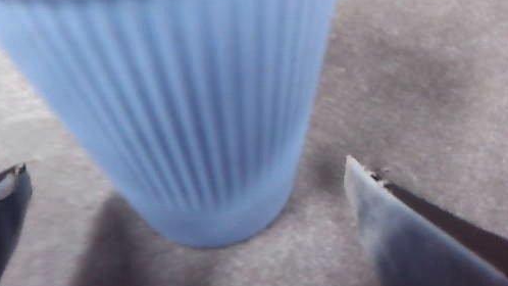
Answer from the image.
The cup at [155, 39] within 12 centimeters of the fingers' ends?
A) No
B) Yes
B)
